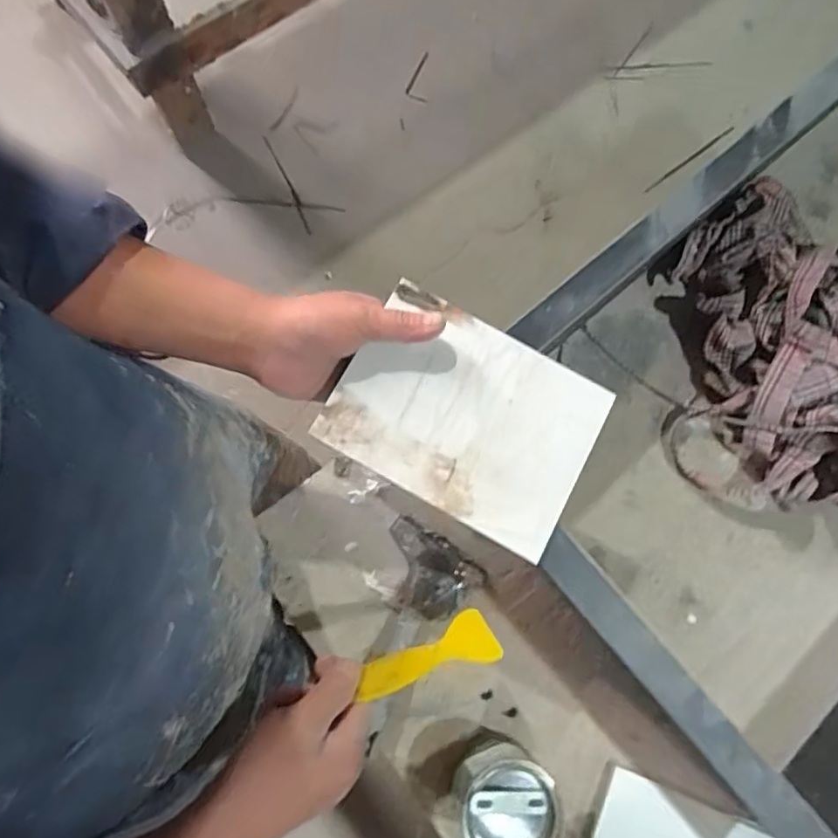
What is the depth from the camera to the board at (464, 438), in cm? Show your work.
Edges: (355, 355), (576, 483)
Actual size across the view: about 19.0 cm
Size in pixels = sqrt((576 - 355)^2 + (483 - 355)^2) = 255 px
Focal length: about 630 px
Distance = focal length * actual size / size in pixels = 630 * 19.0 / 255 = 46.9 cm
